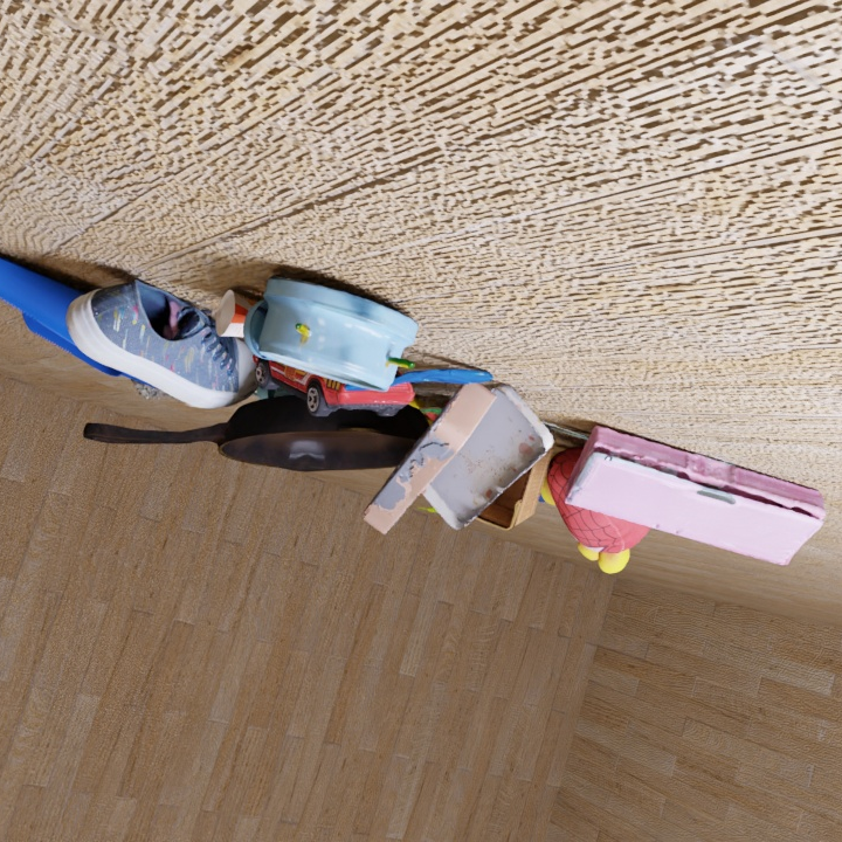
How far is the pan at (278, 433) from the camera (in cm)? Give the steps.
Edge pixels: (86, 424), (407, 455)
Actual size parallel to the image plane ≈ 32.9 cm
Apparent size = √((407 - 86)² + (455 - 424)²) = 322 px
Focal length ≈ 1070 px
Distance from the camera = focal length × actual size / apparent size = 1070 × 32.9 / 322 = 109.3 cm
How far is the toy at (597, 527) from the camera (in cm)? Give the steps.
Edge pixels: (549, 464), (629, 560)
Actual size parallel to the image plane ≈ 13.8 cm
Apparent size = √((629 - 549)² + (560 - 464)²) = 125 px
Distance from the camera = focal length × actual size / apparent size = 1070 × 13.8 / 125 = 118.1 cm
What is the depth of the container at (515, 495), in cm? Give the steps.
Edge pixels: (481, 521), (551, 454)
Actual size parallel to the image plane ≈ 10.0 cm
Apparent size = √((551 - 481)² + (521 - 454)²) = 97 px
Distance from the camera = focal length × actual size / apparent size = 1070 × 10.0 / 97 = 110.3 cm
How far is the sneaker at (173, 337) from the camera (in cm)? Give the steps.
Edge pixels: (73, 300), (255, 387)
Actual size parallel to the image plane ≈ 19.2 cm
Apparent size = √((255 - 73)² + (387 - 300)²) = 202 px
Distance from the camera = focal length × actual size / apparent size = 1070 × 19.2 / 202 = 101.7 cm
